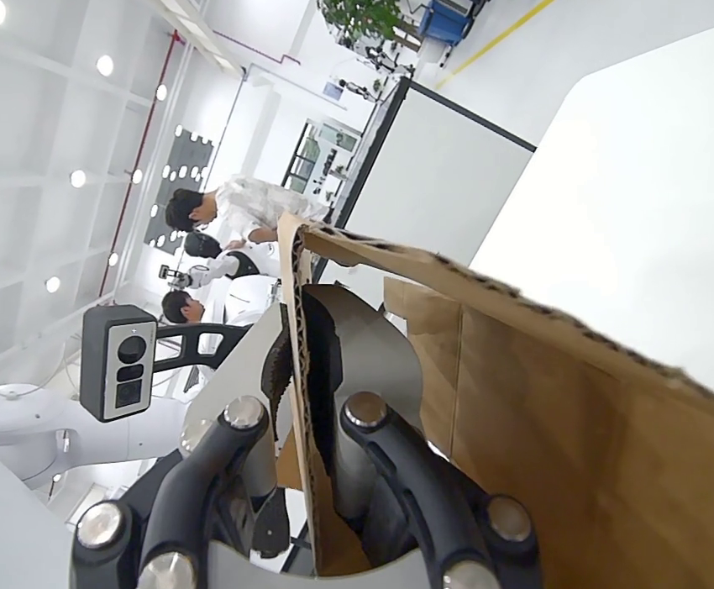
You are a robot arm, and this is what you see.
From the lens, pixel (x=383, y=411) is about eight centimetres away.
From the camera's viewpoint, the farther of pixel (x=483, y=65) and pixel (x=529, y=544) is pixel (x=483, y=65).
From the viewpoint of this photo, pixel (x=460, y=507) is seven centimetres away.
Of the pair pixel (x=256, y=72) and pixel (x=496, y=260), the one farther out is pixel (x=256, y=72).
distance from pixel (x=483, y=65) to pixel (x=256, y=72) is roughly three hundred ninety-six centimetres
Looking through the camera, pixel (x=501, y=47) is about three hundred fifty-one centimetres away.
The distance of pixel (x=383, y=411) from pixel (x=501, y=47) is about four hundred twenty centimetres.
